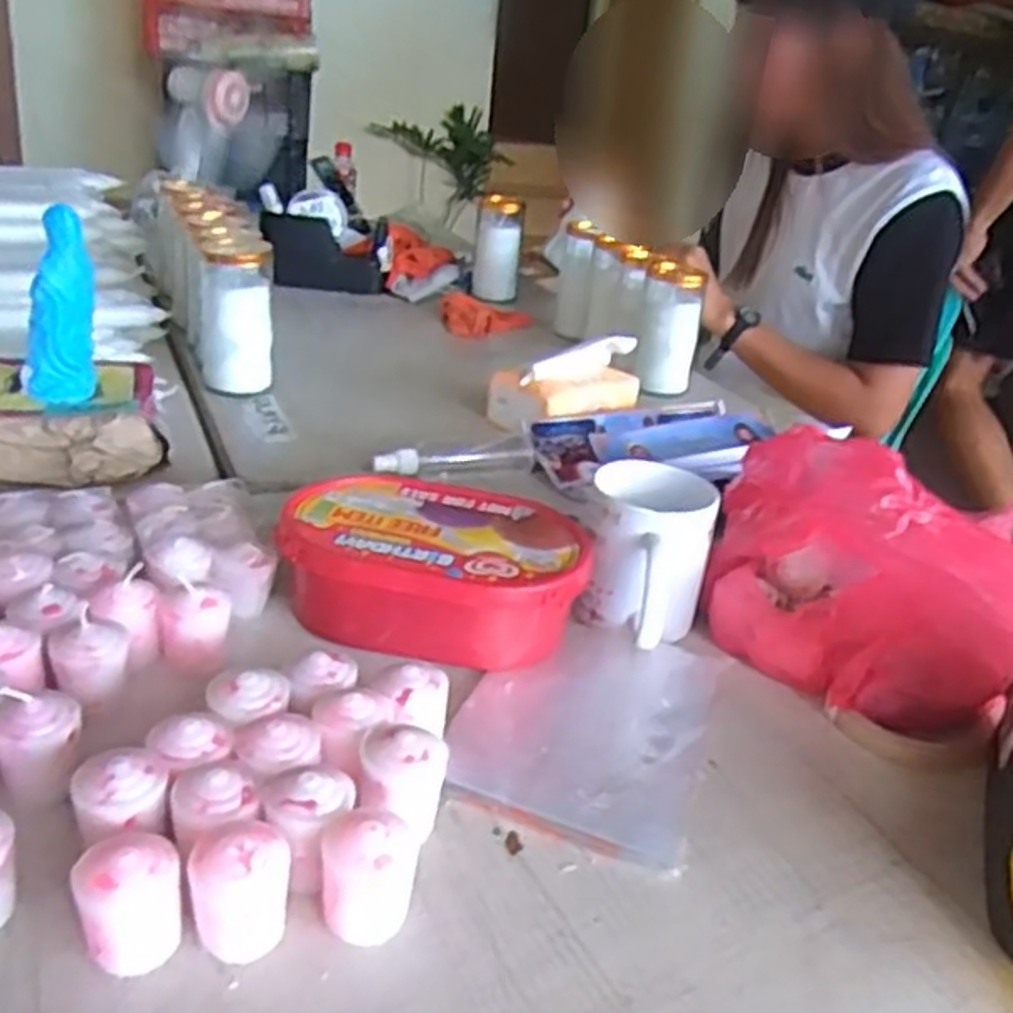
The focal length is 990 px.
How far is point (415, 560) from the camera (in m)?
0.59
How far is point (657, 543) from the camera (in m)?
0.59
